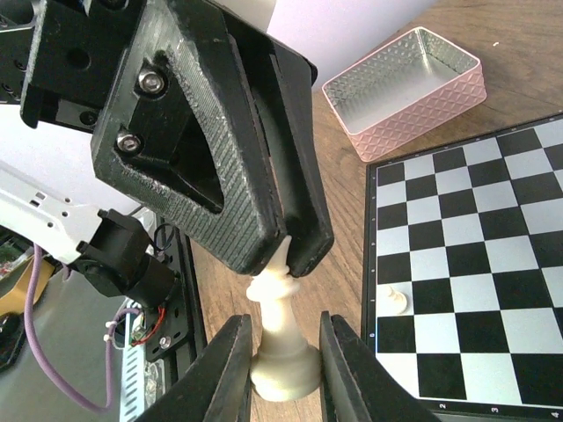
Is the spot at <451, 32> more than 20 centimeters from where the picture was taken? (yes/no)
yes

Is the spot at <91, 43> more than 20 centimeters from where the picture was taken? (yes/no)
no

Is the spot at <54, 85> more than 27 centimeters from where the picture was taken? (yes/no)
no

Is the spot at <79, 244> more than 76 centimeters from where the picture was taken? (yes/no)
no

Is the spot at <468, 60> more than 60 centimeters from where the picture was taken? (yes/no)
no

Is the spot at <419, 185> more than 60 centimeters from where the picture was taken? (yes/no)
no

